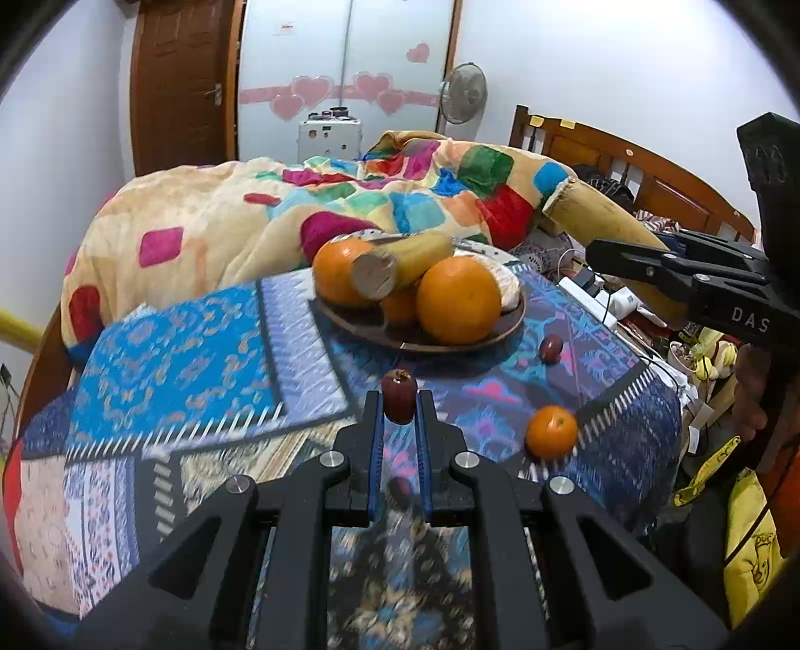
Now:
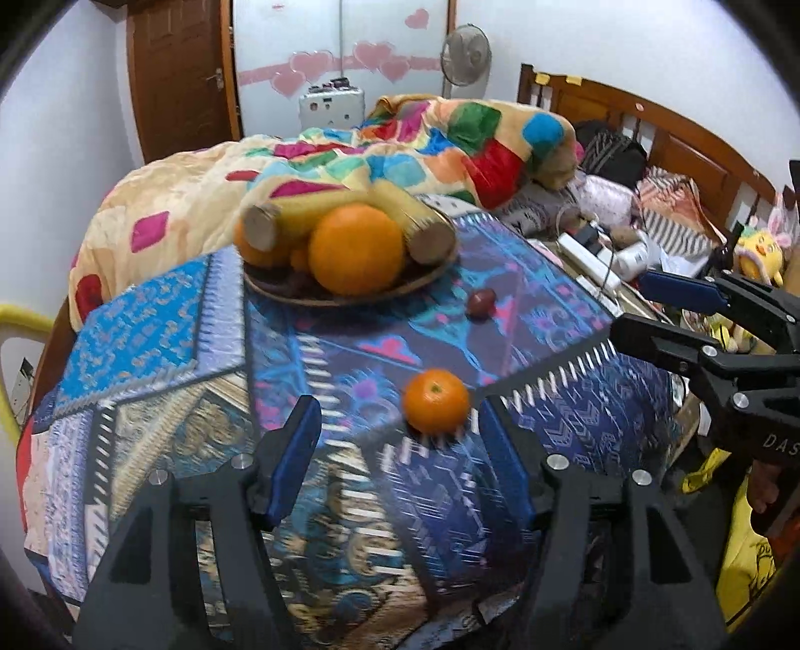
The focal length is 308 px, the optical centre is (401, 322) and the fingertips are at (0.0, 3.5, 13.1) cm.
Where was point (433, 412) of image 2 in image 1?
[557, 441]
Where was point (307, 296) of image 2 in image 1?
[408, 340]
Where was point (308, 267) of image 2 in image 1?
[415, 314]
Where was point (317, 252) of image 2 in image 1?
[431, 301]
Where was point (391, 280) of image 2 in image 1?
[492, 329]
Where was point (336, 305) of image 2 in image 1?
[448, 351]
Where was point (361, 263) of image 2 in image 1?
[476, 314]
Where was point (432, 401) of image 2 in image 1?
[556, 432]
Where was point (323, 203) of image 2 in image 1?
[427, 251]
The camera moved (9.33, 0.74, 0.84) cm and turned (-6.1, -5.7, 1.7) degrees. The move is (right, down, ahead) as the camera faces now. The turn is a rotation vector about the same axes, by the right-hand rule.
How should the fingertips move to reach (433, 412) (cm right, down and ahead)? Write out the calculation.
In image 1: (557, 441)
Lens distortion: too large to triangulate
Depth by eye: about 14.0 cm
Right of the camera: about 1.5 cm
Down from the camera: about 4.3 cm
From the fingertips = (right, down, depth) - fingertips = (1.5, 4.3, 14.0) - (0.0, 3.5, 13.1) = (1.5, 0.8, 0.9) cm
Between the fingers? maybe
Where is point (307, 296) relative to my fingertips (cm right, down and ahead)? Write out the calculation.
In image 1: (408, 340)
Lens distortion: small
With the camera's turn undone = (408, 340) rotated by (6.1, 5.7, -1.7) degrees = (439, 306)
Shift in x = 439 - 307 = 132 px
Pixels from centre = 439 - 401 = 38 px
Depth = (focal length * move right - pixels from centre * move ahead) / shift = (308 * 9.33 - 38 * 0.84) / 132 = (2873.64 - 31.92) / 132 = 2841.72 / 132 = 21.5 cm
Right of the camera: about -6.7 cm
Down from the camera: about -1.9 cm
From the fingertips = (right, down, depth) - fingertips = (-6.7, -1.9, 21.5) - (0.0, 3.5, 13.1) = (-6.7, -5.4, 8.4) cm
Between the fingers? no
